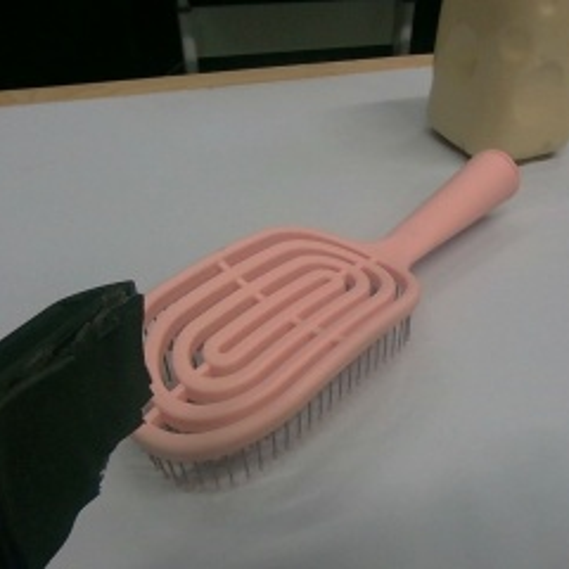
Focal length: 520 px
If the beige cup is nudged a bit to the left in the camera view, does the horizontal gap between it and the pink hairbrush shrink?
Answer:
yes
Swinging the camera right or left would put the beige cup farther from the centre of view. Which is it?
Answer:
left
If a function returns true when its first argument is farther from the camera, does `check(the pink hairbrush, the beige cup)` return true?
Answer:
no
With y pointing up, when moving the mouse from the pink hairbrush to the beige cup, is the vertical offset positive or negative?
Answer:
positive
